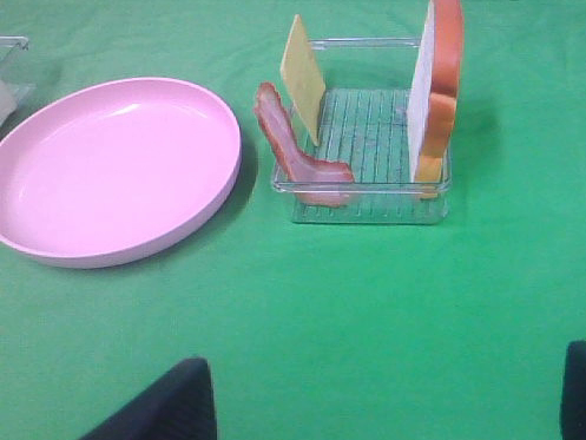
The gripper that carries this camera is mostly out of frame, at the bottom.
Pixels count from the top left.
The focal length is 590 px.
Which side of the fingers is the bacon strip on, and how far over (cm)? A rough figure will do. 6 centimeters left
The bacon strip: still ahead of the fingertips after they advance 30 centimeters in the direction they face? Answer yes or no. yes
